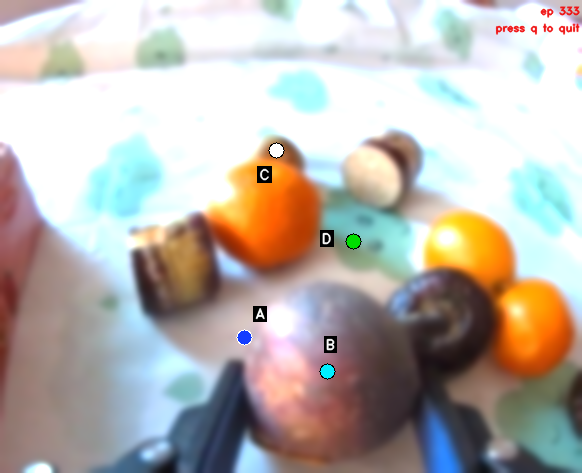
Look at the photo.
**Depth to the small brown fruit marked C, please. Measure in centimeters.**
19.7 cm

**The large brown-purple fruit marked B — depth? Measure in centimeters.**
8.7 cm

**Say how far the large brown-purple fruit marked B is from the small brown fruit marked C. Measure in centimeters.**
13.2 cm

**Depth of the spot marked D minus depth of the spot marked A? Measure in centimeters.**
3.9 cm

